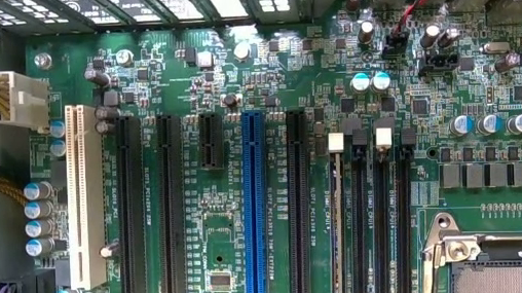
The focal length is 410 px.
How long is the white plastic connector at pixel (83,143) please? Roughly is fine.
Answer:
Around 84 mm
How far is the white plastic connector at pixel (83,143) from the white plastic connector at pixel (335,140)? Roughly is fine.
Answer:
Around 116 mm
